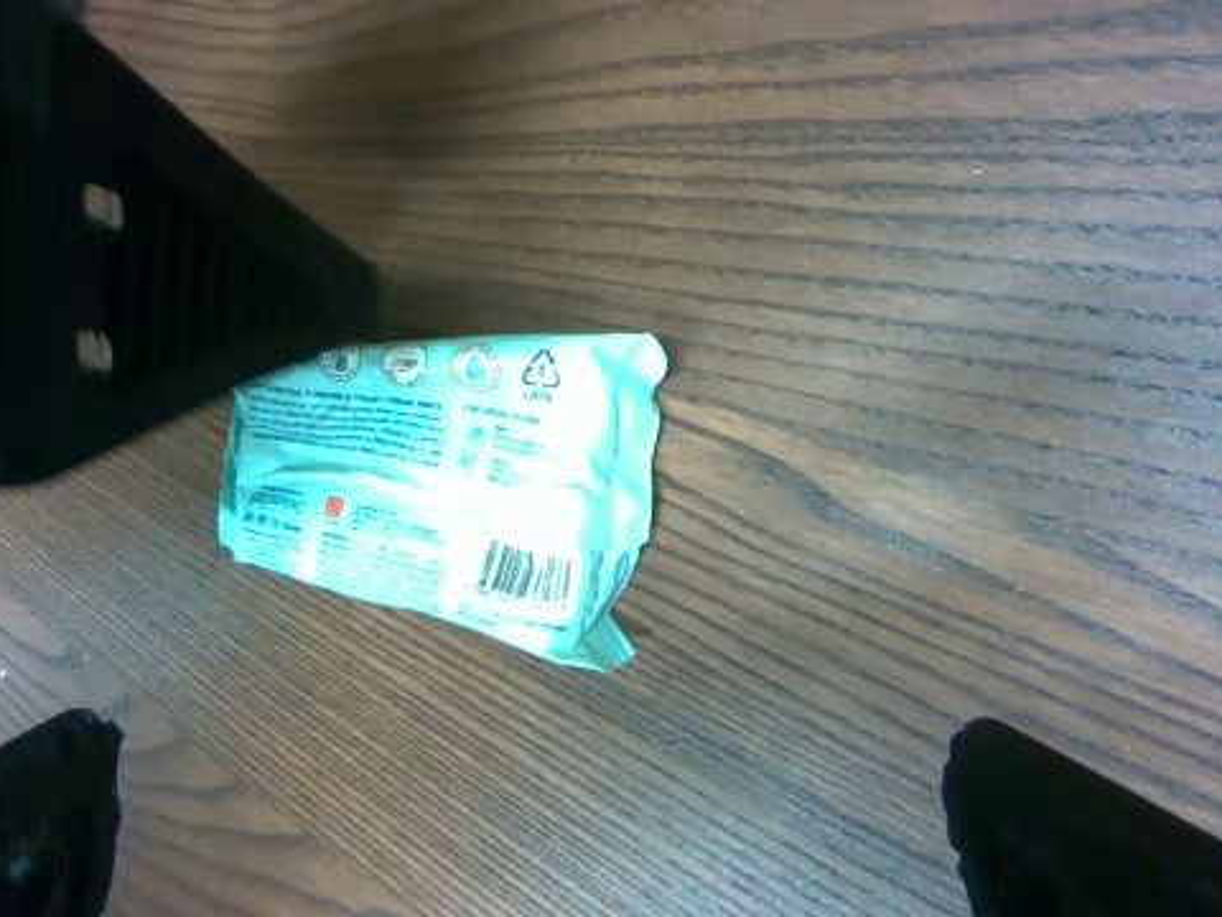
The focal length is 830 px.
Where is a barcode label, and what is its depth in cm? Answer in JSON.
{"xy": [528, 576], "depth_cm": 20.6}
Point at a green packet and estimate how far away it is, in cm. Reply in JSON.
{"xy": [439, 480], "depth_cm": 21.3}
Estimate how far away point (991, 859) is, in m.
0.088
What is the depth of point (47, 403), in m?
0.111
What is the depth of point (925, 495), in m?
0.173
